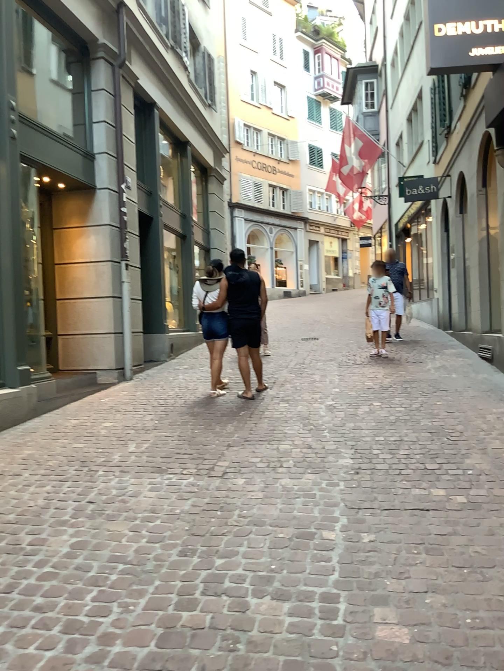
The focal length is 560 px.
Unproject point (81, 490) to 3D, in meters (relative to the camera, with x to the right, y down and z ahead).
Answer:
(-1.08, 1.03, 3.56)

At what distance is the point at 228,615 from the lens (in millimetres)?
2148

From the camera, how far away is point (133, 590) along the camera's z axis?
7.80 ft

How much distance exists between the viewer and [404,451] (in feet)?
13.2

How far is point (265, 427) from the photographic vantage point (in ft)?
16.0

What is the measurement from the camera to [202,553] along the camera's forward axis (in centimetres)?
266

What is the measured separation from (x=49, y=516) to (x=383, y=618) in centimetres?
196

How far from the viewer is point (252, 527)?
292 cm

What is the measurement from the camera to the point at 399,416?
194 inches

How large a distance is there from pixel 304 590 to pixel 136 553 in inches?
34.2

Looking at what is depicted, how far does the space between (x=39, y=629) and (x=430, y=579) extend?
1.57 m

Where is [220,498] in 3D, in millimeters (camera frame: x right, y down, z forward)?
(-182, 1016, 3336)

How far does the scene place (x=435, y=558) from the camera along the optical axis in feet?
8.16

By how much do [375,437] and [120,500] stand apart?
2046 mm

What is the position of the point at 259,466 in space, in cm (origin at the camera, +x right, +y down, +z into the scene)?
(6, 96, 388)

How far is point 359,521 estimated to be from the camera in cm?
292
